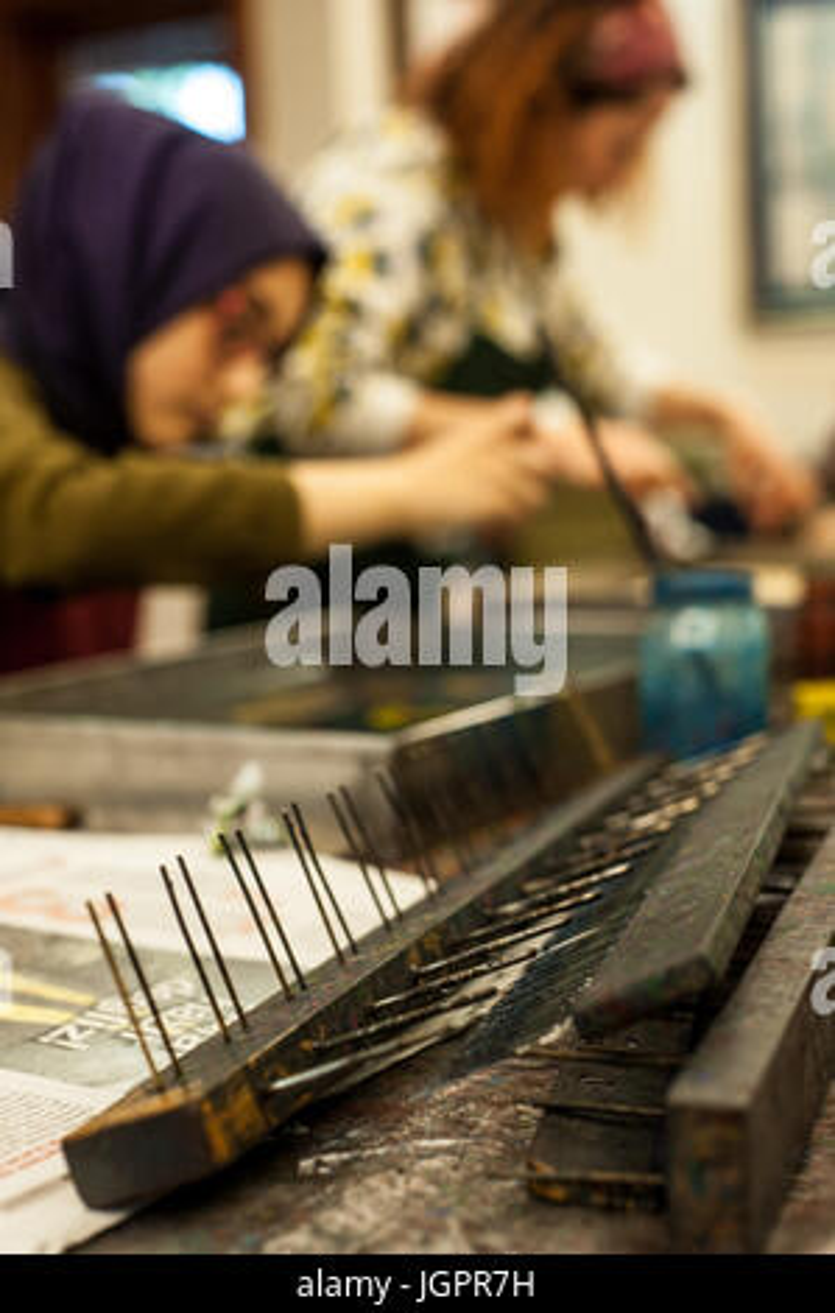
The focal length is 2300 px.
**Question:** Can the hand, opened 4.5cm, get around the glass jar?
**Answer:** nope

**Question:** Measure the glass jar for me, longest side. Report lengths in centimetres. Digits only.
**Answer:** 9.7

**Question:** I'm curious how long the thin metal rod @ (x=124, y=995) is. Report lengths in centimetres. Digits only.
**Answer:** 7.2

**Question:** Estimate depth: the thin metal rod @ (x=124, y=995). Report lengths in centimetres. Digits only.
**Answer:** 83.0

